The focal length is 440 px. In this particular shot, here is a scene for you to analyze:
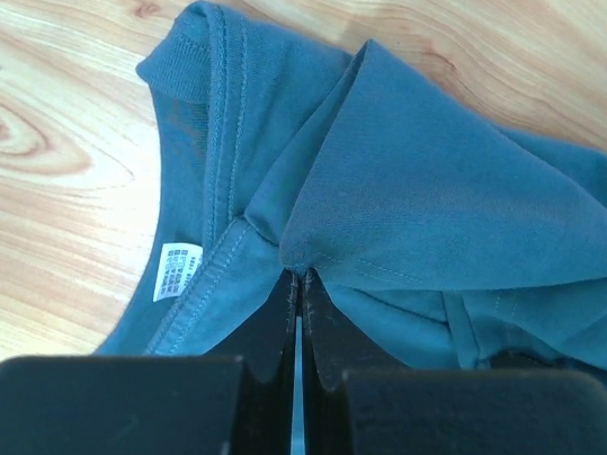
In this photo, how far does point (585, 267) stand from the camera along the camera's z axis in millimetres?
163

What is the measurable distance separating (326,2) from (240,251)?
0.099 metres

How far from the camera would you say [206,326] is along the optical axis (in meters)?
0.179

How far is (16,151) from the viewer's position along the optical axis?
0.176 metres

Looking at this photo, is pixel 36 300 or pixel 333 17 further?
pixel 36 300

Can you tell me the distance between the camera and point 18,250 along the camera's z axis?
190mm

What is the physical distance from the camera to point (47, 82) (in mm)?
168

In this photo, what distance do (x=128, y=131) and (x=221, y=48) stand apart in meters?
0.060

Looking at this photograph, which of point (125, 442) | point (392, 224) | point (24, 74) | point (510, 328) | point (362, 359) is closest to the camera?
point (125, 442)

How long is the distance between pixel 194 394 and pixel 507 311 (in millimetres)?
182

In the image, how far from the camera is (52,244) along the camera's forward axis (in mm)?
189

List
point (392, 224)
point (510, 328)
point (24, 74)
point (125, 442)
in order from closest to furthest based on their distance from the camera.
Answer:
1. point (125, 442)
2. point (392, 224)
3. point (24, 74)
4. point (510, 328)

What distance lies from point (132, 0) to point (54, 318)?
14.1cm

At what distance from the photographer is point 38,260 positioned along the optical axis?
0.628 feet

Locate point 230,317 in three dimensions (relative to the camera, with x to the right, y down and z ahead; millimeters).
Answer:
(-30, 37, 180)

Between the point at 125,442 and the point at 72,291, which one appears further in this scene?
the point at 72,291

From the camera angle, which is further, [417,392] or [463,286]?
[463,286]

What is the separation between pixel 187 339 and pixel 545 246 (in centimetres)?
14.0

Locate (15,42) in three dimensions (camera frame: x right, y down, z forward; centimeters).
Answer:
(-10.9, -7.0, 16.4)

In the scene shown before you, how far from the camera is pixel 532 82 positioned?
0.560ft

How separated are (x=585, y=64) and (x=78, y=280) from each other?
229 mm

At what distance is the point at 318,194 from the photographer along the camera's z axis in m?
0.148

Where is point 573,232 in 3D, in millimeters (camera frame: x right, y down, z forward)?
(95, 2, 154)
